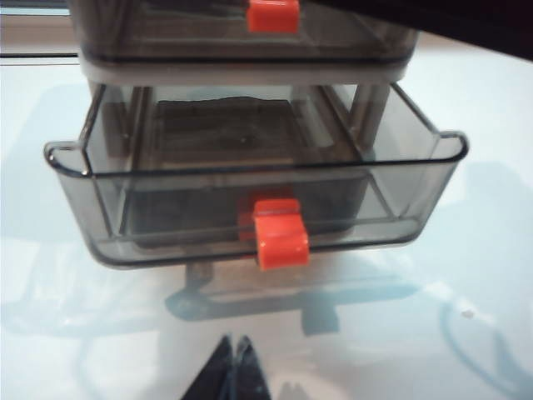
For a two-finger grasp, how wide is the red-orange handle in millimetres? Roughly is fine. Tell me briefly.
17mm or so.
The drawer is how far from the camera in millimetres? Roughly is fine. Tell me briefly.
Close to 142mm.
Identify whichever of the red-orange handle and the white table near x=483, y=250 lies farther from the camera. Tell me briefly.
It would be the white table.
